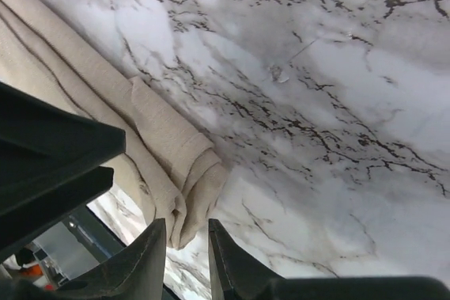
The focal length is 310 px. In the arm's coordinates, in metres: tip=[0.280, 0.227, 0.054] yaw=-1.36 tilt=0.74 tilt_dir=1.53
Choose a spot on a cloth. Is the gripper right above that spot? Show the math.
Cloth: at (169, 171)
Going straight down, the gripper lands at: (236, 184)
Error right in the image ≈ -0.028 m
Error up in the image ≈ 0.008 m
Image right, in the arm's axes = (cos(yaw), sin(yaw)) = (cos(-1.36), sin(-1.36)) = (0.209, -0.978)
Image up, in the arm's axes = (-sin(yaw), cos(yaw)) = (0.978, 0.209)
Move = error right * image right + error up * image up = -0.028 * (0.209, -0.978) + 0.008 * (0.978, 0.209) = (0.002, 0.029) m
New position = tip + move = (0.280, 0.227) + (0.002, 0.029) = (0.282, 0.256) m
Length of the move = sqrt(0.002^2 + 0.029^2) = 0.029 m
Lined up (within 0.02 m)? 0.029 >= 0.02, so no
